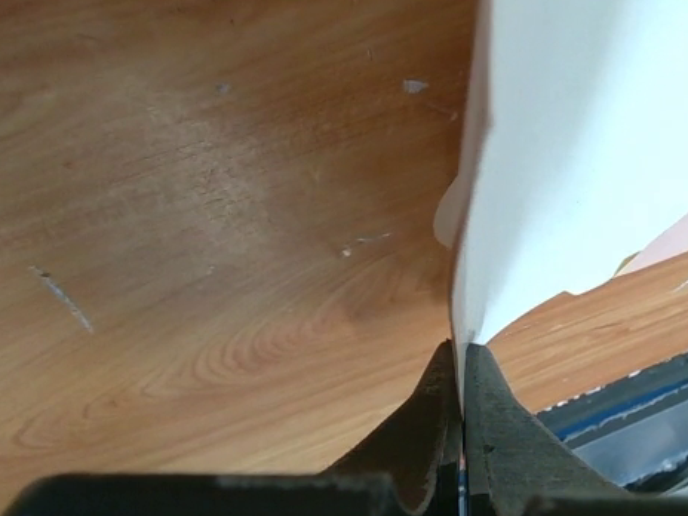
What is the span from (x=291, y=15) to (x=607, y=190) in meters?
0.08

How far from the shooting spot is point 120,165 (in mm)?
100

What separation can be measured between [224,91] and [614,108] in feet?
0.23

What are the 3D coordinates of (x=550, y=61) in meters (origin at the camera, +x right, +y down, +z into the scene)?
(0.033, -0.032, 0.100)

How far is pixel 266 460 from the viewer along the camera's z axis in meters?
0.23

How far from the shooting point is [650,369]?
1.013 ft

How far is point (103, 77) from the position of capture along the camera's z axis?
87 millimetres

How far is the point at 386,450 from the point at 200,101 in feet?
0.18

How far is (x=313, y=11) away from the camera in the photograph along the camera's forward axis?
86 mm

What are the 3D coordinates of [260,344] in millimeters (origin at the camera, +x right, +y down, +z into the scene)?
(-19, 21, 157)

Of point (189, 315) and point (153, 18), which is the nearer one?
point (153, 18)

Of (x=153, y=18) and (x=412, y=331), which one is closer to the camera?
(x=153, y=18)

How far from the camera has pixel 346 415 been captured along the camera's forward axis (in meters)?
0.22

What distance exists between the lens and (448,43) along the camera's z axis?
0.10 meters

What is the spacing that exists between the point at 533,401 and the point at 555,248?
0.499 ft

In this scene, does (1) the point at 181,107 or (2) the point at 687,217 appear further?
(2) the point at 687,217

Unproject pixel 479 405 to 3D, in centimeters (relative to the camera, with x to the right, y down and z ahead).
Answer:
(2.2, 2.4, 10.1)

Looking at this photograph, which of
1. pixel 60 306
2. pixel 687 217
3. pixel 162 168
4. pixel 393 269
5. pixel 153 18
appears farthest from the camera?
pixel 687 217

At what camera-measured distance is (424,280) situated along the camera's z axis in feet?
0.51

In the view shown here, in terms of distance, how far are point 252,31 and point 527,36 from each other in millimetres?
40

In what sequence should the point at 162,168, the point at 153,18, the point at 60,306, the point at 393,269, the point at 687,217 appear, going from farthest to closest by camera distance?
the point at 687,217 → the point at 393,269 → the point at 60,306 → the point at 162,168 → the point at 153,18

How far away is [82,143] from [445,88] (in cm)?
5.3

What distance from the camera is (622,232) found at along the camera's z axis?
15.7 centimetres
